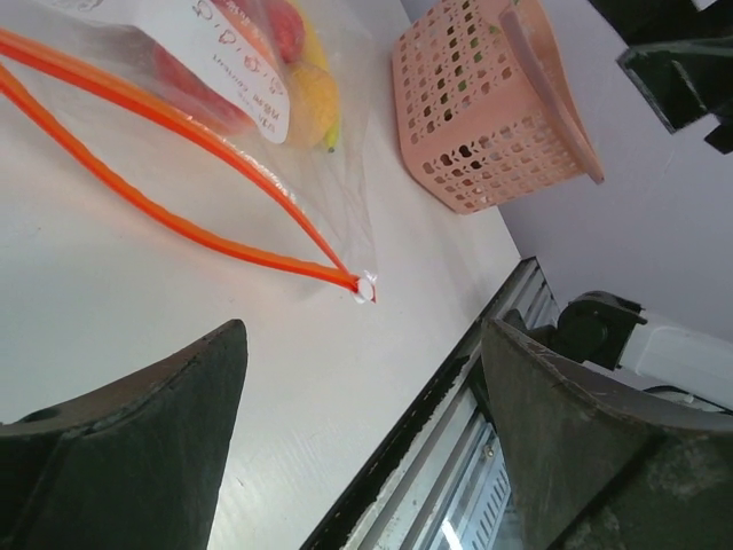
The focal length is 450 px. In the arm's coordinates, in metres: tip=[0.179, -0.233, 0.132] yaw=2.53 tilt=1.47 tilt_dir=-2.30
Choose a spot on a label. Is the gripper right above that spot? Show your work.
Label: pixel (191, 29)
Spot straight below the gripper: (174, 400)
Gap right in the picture: about -0.067 m (measured parallel to the ground, though from here the point appears right of the landing spot)
Gap up in the picture: about 0.150 m
Picture right, in the arm's axes = (cos(yaw), sin(yaw)) = (cos(2.53), sin(2.53)) = (-0.819, 0.574)
Picture up, in the arm's axes = (-sin(yaw), cos(yaw)) = (-0.574, -0.819)
Move = gap right * picture right + gap up * picture up = -0.067 * (-0.819, 0.574) + 0.150 * (-0.574, -0.819) = (-0.031, -0.161) m
New position = tip + move = (0.179, -0.233) + (-0.031, -0.161) = (0.148, -0.394) m
Length of the move = sqrt((-0.031)^2 + (-0.161)^2) = 0.164 m
Lined up (within 0.02 m)? 0.164 >= 0.02, so no
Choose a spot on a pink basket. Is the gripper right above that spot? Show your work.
Pink basket: pixel (493, 132)
Spot straight below the gripper: (174, 400)
Gap right in the picture: about 0.210 m
Gap up in the picture: about 0.286 m
Picture right, in the arm's axes = (cos(yaw), sin(yaw)) = (cos(2.53), sin(2.53)) = (-0.819, 0.574)
Picture up, in the arm's axes = (-sin(yaw), cos(yaw)) = (-0.574, -0.819)
Move = gap right * picture right + gap up * picture up = 0.210 * (-0.819, 0.574) + 0.286 * (-0.574, -0.819) = (-0.336, -0.114) m
New position = tip + move = (0.179, -0.233) + (-0.336, -0.114) = (-0.157, -0.347) m
Length of the move = sqrt((-0.336)^2 + (-0.114)^2) = 0.355 m
Lined up (within 0.02 m)? 0.355 >= 0.02, so no
